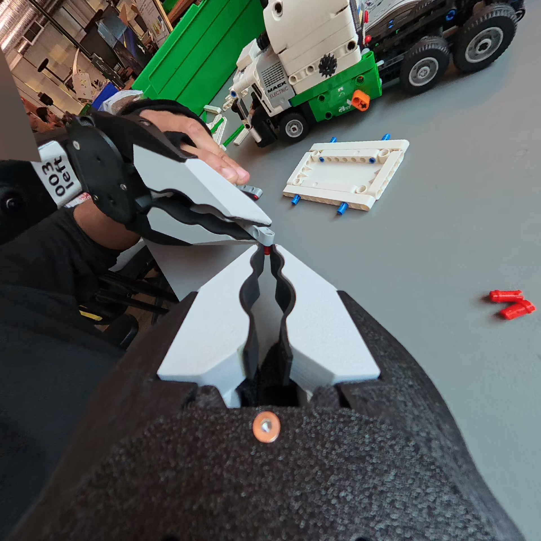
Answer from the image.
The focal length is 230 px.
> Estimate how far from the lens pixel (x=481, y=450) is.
0.089 metres.
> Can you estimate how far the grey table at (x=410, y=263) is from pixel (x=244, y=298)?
0.101 metres.
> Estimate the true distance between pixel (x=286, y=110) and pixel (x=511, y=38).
0.159 metres.
